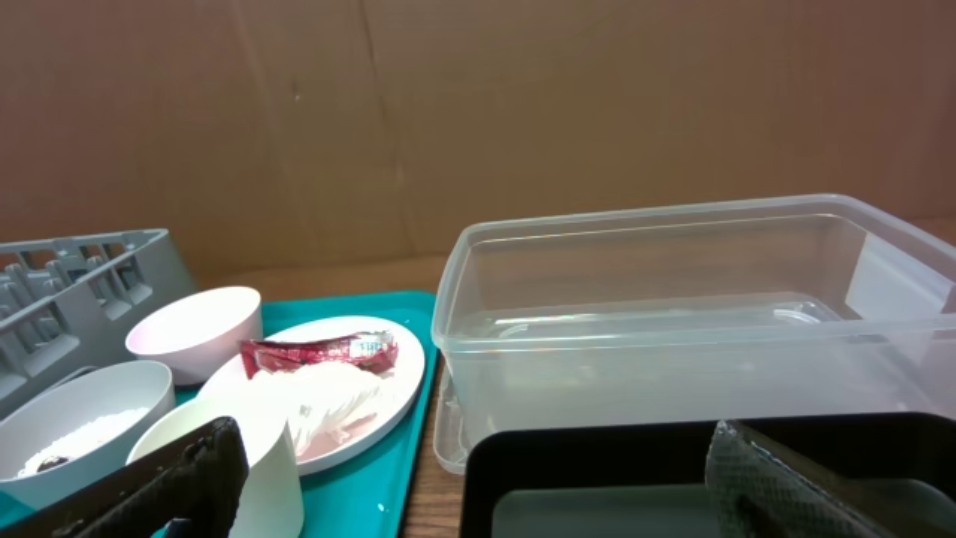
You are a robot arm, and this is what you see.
Should the gripper be moved down or up in the picture so that it moves toward the plate at <326, 453>?
Down
As pictured, are the gripper fingers to the right or the left of the plate at <326, 453>?
Right
Picture-wise, does getting the plate at <326, 453> to the red wrapper at <366, 350> require moving it down or up?
Up
